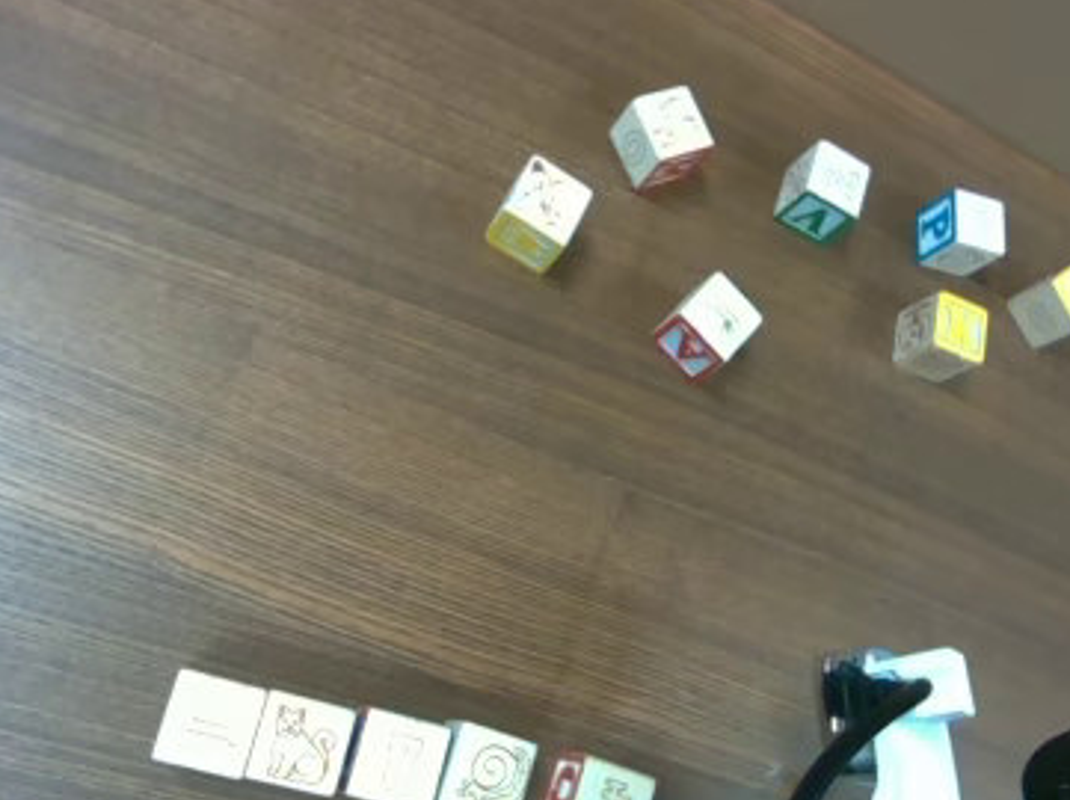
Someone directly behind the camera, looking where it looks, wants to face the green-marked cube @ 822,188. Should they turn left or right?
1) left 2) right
2

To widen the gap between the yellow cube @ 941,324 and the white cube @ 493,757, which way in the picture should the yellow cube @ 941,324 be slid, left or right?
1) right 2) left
1

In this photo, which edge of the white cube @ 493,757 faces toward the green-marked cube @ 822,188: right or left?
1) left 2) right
2

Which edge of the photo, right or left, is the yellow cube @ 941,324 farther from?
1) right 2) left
2

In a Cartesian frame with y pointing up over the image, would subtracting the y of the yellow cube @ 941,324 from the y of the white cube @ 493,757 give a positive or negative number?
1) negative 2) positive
1

